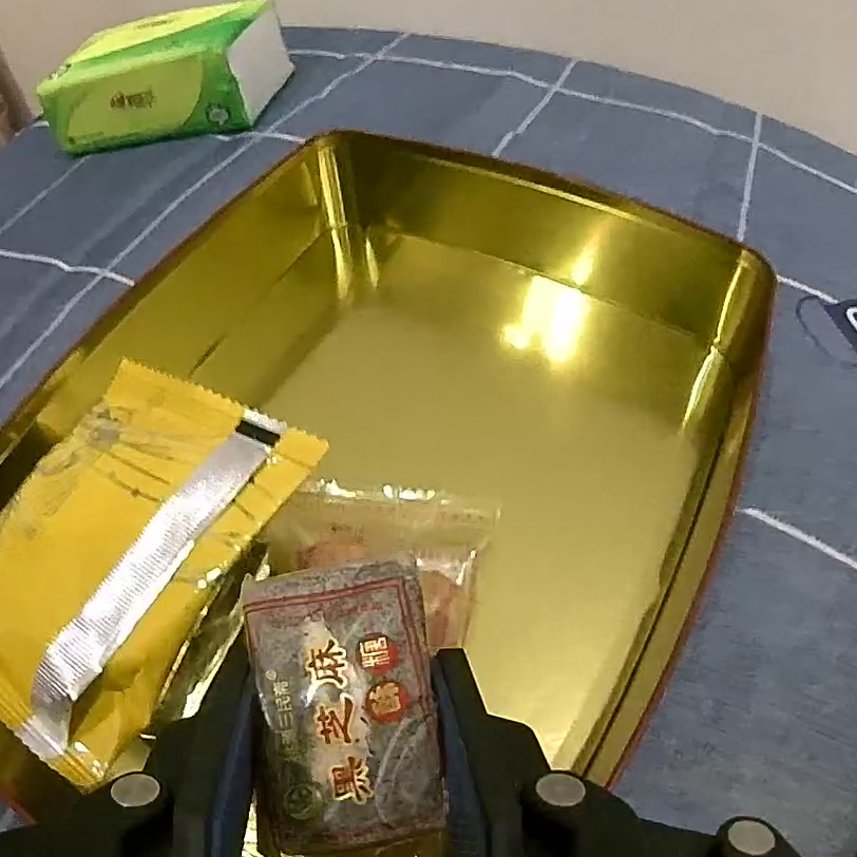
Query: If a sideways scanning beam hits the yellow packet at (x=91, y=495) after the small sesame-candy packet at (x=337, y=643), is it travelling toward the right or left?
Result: Left
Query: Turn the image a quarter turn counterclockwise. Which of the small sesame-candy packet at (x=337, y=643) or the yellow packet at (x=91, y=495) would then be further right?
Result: The small sesame-candy packet
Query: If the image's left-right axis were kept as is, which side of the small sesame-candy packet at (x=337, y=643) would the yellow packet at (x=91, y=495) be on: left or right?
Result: Left
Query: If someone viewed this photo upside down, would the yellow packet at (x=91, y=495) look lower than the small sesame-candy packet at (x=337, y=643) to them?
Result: Yes
